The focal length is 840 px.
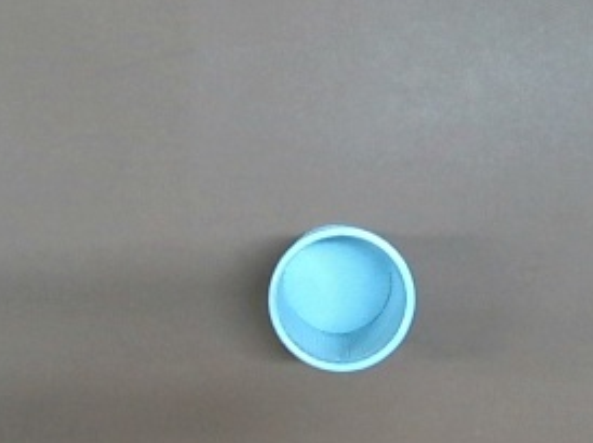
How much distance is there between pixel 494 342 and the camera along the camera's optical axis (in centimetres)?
60.6

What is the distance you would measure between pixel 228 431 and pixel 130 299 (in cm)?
12.3

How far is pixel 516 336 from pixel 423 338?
68 mm

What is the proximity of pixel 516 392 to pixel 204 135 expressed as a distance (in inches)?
11.60

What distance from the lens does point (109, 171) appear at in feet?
2.010

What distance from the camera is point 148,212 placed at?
613mm

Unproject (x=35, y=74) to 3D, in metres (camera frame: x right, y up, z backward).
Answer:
(-0.185, 0.103, -0.610)

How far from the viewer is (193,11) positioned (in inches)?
23.68

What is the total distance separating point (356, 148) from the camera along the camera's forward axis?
1.975 feet

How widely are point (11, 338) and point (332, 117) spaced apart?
28.9cm

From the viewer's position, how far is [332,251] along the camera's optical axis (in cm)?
59.8

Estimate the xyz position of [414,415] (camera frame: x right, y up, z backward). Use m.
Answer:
(0.088, -0.146, -0.613)

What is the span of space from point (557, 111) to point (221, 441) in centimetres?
34.2

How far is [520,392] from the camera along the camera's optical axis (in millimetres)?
608

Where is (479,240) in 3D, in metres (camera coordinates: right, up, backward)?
(0.131, -0.015, -0.602)

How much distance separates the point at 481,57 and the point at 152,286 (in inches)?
11.22

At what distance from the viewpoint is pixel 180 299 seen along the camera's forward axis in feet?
2.023

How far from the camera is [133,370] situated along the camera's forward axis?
2.042 ft
